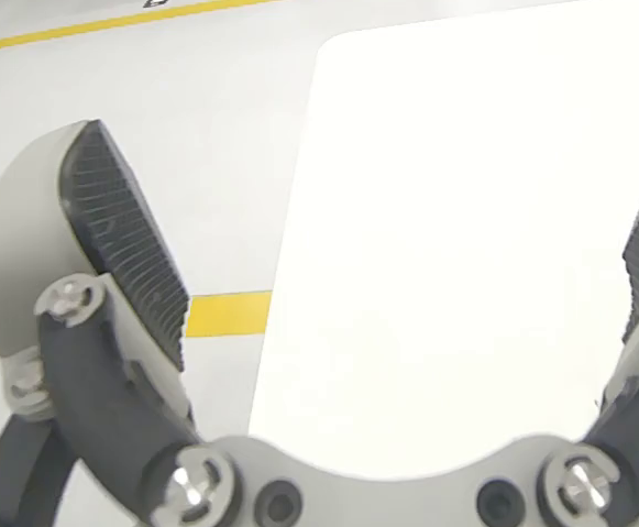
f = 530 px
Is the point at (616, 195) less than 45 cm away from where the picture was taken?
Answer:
yes
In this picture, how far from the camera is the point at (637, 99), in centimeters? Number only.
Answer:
35.6
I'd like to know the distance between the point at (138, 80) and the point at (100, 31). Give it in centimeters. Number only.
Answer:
55.7
